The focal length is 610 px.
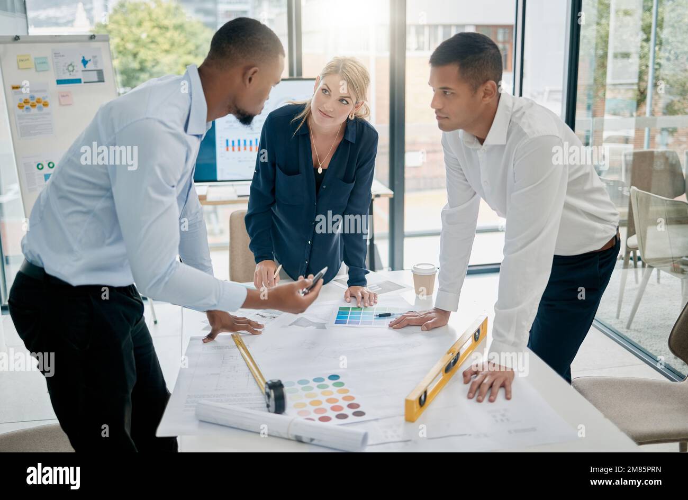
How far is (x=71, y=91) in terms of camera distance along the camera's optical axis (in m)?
3.56

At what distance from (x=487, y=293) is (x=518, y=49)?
188cm

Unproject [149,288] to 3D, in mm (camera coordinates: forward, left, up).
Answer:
(1339, 426, -83)

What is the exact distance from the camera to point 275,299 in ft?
4.78

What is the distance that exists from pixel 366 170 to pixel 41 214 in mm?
1193

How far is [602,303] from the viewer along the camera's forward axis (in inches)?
155

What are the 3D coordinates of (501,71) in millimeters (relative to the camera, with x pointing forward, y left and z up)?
(1704, -441, 499)

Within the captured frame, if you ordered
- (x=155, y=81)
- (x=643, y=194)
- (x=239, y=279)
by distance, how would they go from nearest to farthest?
(x=155, y=81), (x=239, y=279), (x=643, y=194)

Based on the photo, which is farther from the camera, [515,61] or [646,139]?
[515,61]

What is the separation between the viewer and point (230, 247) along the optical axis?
9.57 feet

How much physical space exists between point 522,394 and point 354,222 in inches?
42.2

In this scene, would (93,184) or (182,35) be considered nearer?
(93,184)

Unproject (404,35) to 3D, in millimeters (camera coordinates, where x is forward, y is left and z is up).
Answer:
(4348, -427, 1525)

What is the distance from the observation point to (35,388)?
10.6ft

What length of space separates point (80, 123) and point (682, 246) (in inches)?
135

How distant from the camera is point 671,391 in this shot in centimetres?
208

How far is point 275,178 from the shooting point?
2.31 m

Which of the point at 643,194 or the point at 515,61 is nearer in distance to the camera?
the point at 643,194

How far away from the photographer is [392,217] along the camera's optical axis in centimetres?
471

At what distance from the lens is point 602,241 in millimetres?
1907

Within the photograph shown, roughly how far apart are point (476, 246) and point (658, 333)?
1.88 meters

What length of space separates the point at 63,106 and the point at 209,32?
110 centimetres
